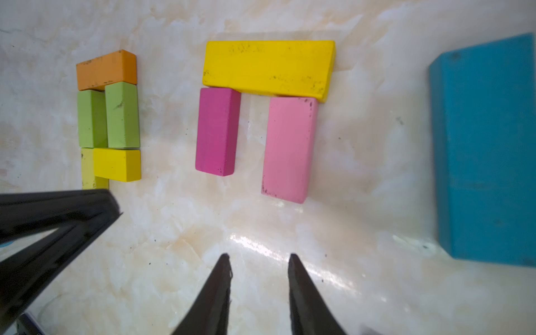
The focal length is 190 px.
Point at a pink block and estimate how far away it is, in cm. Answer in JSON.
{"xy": [293, 112], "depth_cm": 11.4}
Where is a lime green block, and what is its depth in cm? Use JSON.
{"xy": [121, 92], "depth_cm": 18.3}
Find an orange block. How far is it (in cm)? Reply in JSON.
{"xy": [112, 67], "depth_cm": 18.7}
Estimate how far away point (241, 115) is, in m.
0.148
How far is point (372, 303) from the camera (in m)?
0.117
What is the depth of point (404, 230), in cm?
10.8
